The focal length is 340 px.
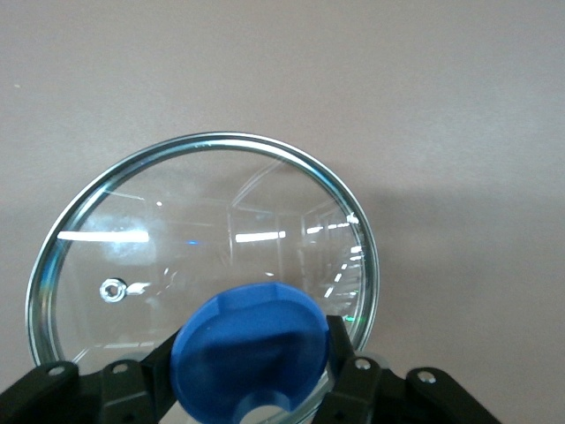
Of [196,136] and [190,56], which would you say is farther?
[190,56]

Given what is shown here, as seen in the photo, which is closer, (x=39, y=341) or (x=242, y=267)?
(x=39, y=341)

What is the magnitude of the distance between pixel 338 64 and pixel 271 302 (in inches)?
7.89

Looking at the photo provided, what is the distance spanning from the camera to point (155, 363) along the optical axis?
115mm

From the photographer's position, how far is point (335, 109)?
262 millimetres

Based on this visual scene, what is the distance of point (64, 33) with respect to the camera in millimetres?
247

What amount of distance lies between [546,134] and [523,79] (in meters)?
0.048

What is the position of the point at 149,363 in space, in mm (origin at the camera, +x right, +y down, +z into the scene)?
(-46, 50, 114)

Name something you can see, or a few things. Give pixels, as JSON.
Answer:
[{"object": "glass lid", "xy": [213, 230]}]

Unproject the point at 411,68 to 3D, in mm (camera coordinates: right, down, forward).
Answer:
(98, -114, 262)

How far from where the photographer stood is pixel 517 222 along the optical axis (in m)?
0.278

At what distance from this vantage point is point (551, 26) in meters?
0.265

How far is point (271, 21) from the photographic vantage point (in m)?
0.254

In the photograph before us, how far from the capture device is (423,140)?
0.880 feet

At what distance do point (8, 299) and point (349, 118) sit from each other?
29.7 centimetres

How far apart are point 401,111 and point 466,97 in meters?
0.054

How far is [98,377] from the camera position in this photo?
10.5 cm
